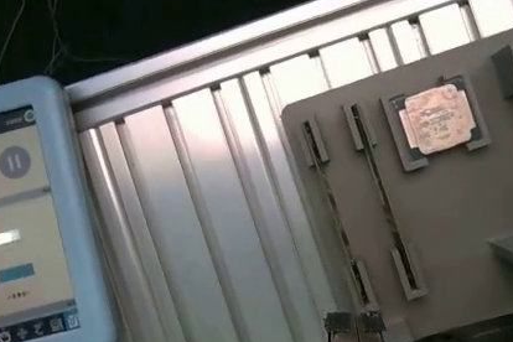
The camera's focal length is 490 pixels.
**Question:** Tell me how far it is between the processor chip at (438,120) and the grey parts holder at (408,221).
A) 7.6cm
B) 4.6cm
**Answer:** A

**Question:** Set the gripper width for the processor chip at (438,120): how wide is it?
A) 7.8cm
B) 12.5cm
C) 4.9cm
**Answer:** C

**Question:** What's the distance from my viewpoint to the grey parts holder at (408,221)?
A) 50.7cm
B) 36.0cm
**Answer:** B

